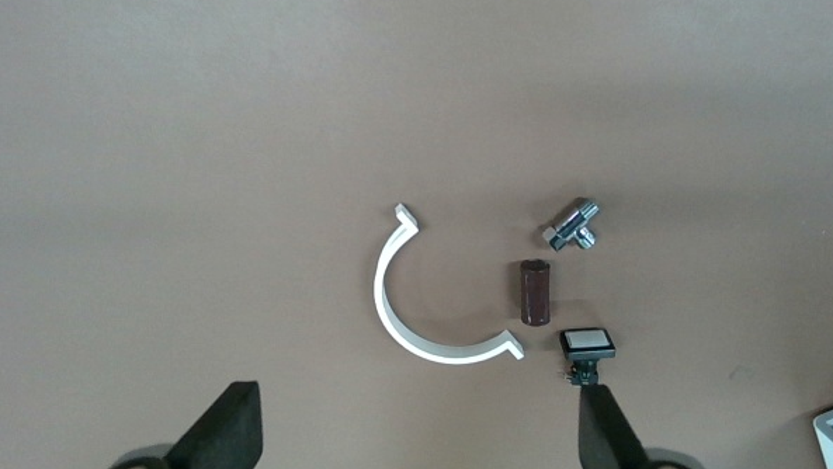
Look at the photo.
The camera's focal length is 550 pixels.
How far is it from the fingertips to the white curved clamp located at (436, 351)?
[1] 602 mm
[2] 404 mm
[2]
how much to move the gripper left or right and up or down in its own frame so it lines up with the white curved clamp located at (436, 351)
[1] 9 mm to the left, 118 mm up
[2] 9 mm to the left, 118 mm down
[2]
